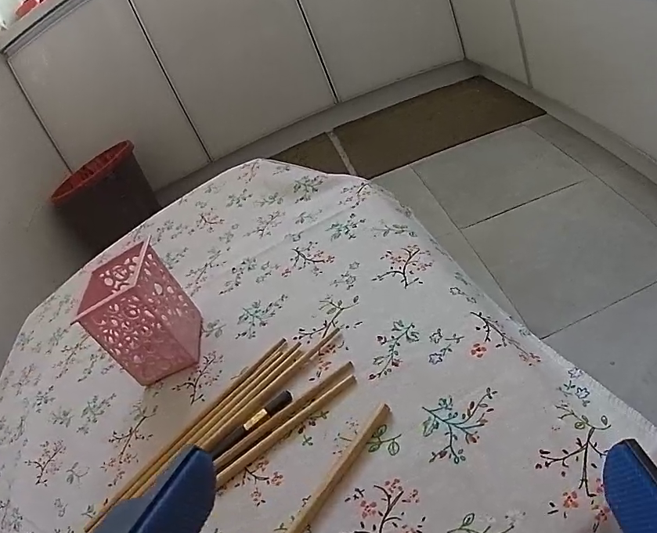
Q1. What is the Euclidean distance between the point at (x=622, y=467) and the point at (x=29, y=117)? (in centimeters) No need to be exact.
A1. 147

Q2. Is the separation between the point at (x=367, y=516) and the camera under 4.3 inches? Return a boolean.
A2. False

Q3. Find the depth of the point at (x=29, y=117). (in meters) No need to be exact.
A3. 1.13

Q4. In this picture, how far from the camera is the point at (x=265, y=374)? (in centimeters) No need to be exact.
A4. 36

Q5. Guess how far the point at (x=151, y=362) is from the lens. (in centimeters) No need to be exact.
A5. 41

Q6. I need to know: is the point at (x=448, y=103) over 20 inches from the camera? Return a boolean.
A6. True

